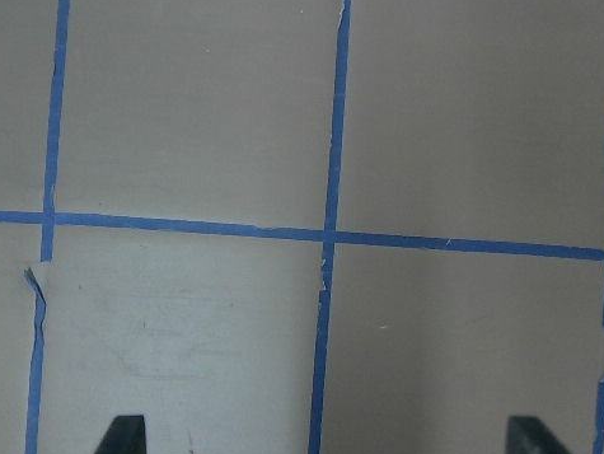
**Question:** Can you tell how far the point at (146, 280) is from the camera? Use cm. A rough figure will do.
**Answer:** Around 50 centimeters

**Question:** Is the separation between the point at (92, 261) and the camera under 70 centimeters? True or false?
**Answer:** True

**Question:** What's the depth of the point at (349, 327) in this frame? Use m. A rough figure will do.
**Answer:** Around 0.51 meters

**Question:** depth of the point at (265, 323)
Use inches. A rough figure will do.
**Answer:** Around 20 inches

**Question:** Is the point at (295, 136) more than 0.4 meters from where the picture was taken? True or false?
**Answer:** True

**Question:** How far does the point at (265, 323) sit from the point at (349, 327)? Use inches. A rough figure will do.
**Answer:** Around 3 inches

